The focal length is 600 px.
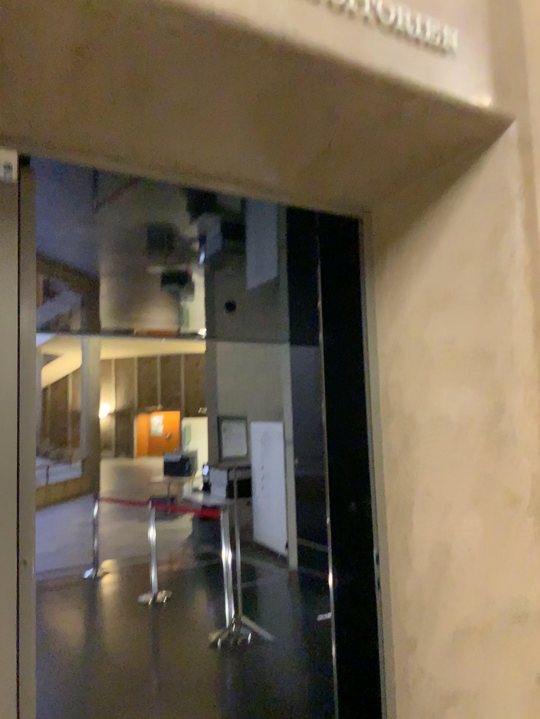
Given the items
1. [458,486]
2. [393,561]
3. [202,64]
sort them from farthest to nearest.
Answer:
[393,561], [458,486], [202,64]

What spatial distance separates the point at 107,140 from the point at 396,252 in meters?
1.21

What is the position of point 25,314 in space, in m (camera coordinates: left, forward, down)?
(0.77, 1.88, -0.12)

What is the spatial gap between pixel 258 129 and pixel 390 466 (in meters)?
1.39

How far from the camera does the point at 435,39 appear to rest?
6.26ft

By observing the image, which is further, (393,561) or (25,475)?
(393,561)

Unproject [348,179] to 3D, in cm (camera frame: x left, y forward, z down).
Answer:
(-32, 239, -69)

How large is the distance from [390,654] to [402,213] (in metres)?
1.80

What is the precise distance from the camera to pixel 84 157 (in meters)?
1.95

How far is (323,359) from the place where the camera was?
9.18 ft

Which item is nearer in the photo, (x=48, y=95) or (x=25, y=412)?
(x=48, y=95)

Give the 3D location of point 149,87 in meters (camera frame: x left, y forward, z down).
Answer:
(0.35, 1.74, -0.77)

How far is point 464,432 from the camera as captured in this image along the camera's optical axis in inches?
87.3

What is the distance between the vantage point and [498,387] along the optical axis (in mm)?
2131

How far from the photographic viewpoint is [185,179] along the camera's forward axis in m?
2.15

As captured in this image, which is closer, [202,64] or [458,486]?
[202,64]

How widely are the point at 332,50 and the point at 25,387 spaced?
1.37 metres

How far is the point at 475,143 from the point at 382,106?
45 cm

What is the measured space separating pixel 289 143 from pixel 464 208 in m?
0.71

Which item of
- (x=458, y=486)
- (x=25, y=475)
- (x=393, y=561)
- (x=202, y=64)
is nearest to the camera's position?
(x=202, y=64)

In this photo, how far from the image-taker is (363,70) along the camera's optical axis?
1.79 meters

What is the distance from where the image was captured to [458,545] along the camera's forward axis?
221cm

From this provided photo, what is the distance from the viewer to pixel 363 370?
2.51 m
